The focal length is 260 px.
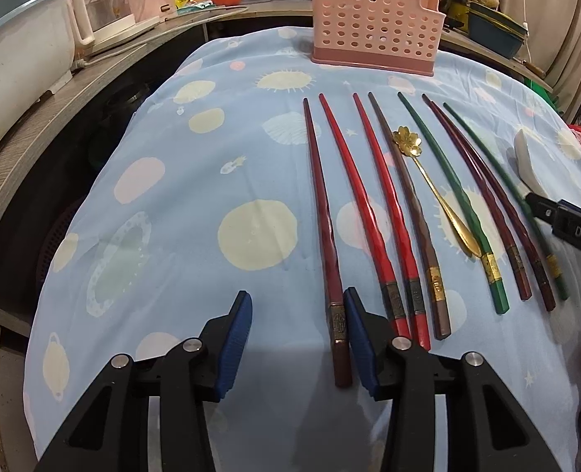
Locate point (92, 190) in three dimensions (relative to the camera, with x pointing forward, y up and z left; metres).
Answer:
(0.176, 0.040, 0.178)

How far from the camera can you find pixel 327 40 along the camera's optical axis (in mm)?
264

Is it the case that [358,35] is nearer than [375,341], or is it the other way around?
[375,341]

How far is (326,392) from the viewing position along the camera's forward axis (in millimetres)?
99

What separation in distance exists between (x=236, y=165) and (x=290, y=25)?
601 millimetres

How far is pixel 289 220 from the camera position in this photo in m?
0.151

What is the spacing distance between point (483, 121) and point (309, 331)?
0.966ft

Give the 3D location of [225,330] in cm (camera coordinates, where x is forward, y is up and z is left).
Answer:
(8.5, -3.4, 2.3)

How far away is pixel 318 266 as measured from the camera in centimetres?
13.5

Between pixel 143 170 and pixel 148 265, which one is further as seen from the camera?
pixel 143 170

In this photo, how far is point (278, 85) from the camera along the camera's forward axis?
0.243 m

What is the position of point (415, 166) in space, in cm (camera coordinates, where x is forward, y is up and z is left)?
(17.4, 5.3, -9.6)

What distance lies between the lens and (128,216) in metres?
0.154

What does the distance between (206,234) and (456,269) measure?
0.152 m

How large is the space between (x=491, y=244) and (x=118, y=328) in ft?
0.788

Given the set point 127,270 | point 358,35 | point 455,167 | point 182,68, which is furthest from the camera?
point 182,68

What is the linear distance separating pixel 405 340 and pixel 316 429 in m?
0.060

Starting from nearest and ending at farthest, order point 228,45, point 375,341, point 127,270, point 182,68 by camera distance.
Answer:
point 375,341, point 127,270, point 182,68, point 228,45

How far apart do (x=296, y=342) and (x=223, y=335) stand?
4.4 cm

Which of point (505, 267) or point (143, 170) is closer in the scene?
point (505, 267)

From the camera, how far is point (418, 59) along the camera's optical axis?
26.6 centimetres

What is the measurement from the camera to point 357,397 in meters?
0.097

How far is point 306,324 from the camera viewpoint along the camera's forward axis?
0.118m
